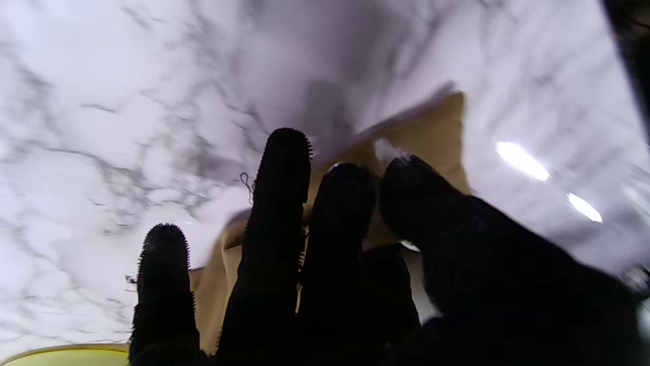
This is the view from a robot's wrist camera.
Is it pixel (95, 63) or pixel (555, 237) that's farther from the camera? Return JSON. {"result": "pixel (555, 237)"}
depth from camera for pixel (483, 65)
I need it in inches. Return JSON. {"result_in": 6.5}
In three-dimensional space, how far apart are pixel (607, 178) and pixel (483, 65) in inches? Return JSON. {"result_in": 10.2}
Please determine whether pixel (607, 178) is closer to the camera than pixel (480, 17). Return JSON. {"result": false}
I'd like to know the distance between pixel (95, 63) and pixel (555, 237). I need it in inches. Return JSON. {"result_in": 20.6}
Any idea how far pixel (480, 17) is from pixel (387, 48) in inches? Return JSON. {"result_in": 2.0}
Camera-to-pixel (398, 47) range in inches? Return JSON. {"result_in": 5.8}
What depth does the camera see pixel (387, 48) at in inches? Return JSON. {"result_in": 5.8}
